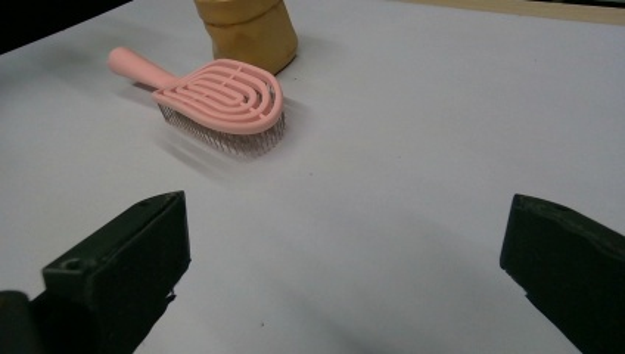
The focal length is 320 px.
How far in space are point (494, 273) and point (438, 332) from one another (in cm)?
4.2

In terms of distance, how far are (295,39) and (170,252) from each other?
0.954 ft

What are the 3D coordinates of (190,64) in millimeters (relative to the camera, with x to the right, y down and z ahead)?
(-136, -126, 358)

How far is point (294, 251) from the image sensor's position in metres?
0.181

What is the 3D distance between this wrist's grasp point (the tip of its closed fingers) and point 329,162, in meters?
0.112

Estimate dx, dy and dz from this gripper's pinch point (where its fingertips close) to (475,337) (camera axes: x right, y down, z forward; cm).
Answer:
(6.2, 6.3, 2.6)

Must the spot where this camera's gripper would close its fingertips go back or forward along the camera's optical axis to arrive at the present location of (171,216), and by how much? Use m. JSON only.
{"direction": "back", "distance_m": 0.034}

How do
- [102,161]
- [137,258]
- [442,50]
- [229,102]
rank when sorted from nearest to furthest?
[137,258] < [229,102] < [102,161] < [442,50]

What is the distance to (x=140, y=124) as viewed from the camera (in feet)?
0.956

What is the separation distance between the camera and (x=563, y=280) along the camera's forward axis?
7.0cm

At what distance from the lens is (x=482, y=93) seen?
0.249 metres

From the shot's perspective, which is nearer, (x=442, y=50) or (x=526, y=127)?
(x=526, y=127)

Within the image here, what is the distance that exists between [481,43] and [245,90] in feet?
0.736

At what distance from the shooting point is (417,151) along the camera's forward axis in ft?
0.716

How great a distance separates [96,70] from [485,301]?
1.501 feet

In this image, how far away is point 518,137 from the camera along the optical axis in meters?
0.213

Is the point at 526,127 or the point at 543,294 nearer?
the point at 543,294

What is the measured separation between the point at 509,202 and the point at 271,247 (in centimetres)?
13.8

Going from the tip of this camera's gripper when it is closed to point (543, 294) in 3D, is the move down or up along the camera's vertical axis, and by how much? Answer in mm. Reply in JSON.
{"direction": "down", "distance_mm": 22}

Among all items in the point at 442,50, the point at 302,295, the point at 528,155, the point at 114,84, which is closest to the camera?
the point at 302,295

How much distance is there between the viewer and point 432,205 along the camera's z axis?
18.8cm

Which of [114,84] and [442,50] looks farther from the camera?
[114,84]

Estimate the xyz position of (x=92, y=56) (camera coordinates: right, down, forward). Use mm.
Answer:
(-288, -157, 416)

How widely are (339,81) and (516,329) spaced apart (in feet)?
0.735

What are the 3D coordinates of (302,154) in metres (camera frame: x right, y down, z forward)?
(-0.007, -0.016, 0.234)

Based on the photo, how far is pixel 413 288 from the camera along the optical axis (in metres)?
0.157

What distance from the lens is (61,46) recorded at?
0.460 metres
